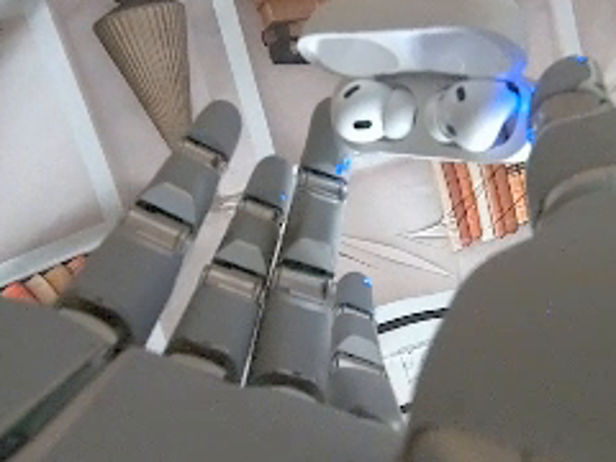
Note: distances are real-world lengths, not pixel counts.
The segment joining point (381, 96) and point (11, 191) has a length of 0.466 m.
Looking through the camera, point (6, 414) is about 0.066 m away.
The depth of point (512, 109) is 0.124 m.
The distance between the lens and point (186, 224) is 0.139 m.
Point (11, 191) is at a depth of 0.512 m.
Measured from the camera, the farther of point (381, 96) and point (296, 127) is point (296, 127).
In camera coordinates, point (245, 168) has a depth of 0.553 m.
